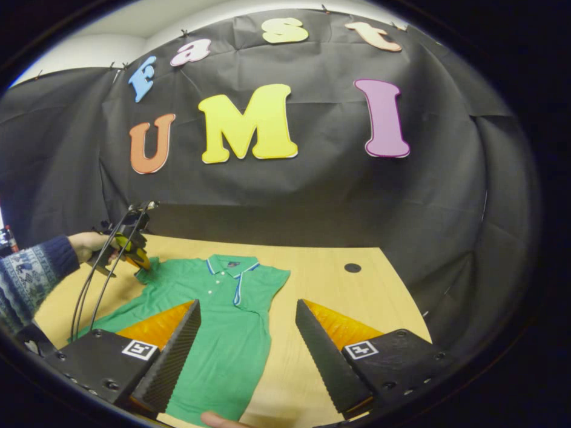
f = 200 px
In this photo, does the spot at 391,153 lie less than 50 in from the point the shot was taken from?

Yep

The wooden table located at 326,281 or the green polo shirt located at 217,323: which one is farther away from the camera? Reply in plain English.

Comparing the green polo shirt located at 217,323 and the wooden table located at 326,281, the more distant object is the wooden table.

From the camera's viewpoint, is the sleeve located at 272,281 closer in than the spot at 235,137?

Yep

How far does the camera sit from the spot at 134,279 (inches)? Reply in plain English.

The depth of the spot at 134,279 is 16.9 in.

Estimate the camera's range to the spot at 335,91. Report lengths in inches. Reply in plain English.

The z-distance from the camera to the spot at 335,91 is 20.2 in.

